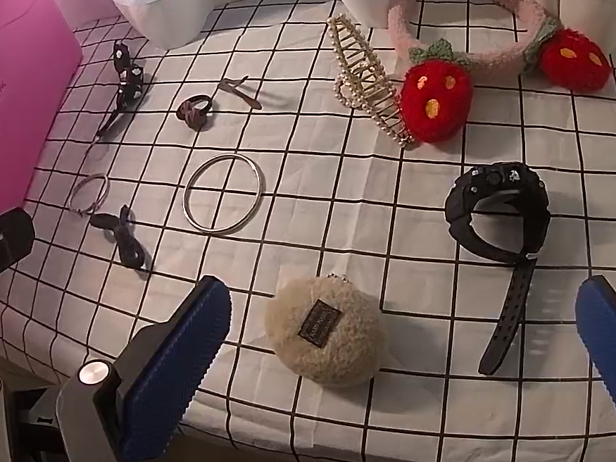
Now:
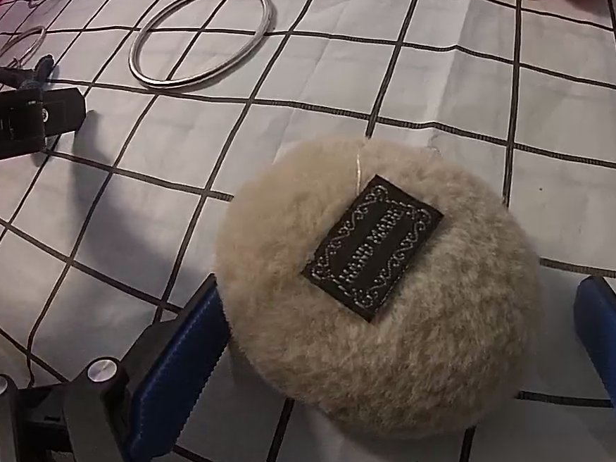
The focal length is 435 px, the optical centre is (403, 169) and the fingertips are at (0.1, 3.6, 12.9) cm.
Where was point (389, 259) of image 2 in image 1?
[324, 328]
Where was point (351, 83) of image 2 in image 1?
[310, 228]
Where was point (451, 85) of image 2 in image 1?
[358, 225]
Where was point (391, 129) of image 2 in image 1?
[331, 254]
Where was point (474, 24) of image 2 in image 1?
[372, 178]
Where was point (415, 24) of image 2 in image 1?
[341, 183]
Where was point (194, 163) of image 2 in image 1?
[239, 276]
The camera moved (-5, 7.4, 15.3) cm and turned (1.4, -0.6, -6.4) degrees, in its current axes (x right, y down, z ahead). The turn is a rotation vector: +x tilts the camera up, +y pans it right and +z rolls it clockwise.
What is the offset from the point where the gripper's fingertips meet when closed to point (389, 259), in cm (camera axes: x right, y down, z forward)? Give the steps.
In image 1: (324, 328)
Lens distortion: too large to triangulate
Estimated depth: about 7.8 cm
Right of the camera = (x - centre x) * depth / focal length = (389 - 403) * 7.8 / 435 = -0.3 cm
Down from the camera = (y - centre y) * depth / focal length = (259 - 169) * 7.8 / 435 = 1.6 cm
Offset = (right, down, depth) - fingertips = (-0.3, 1.6, 7.8) - (0.1, 3.6, 12.9) = (-0.4, -2.0, -5.1) cm
Between the fingers? no
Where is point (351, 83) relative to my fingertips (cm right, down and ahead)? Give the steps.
In image 1: (310, 228)
Lens distortion: small
Without the rotation = (310, 228) rotated by (-1.4, 0.6, 6.4) degrees = (308, 228)
Shift in y = 228 - 83 = 145 px
Pixels from centre = 228 - 169 = 59 px
Depth = (focal length * move down - pixels from centre * move ahead) / shift = (435 * 7.4 - 59 * 15.3) / 145 = (3219 - 902.7) / 145 = 2316.3 / 145 = 16.0 cm
Right of the camera = (x - centre x) * depth / focal length = (351 - 403) * 16.0 / 435 = -1.9 cm
Down from the camera = (y - centre y) * depth / focal length = (83 - 169) * 16.0 / 435 = -3.2 cm
Offset = (right, down, depth) - fingertips = (-1.9, -3.2, 16.0) - (0.1, 3.6, 12.9) = (-2.0, -6.8, 3.1) cm
Between the fingers? no
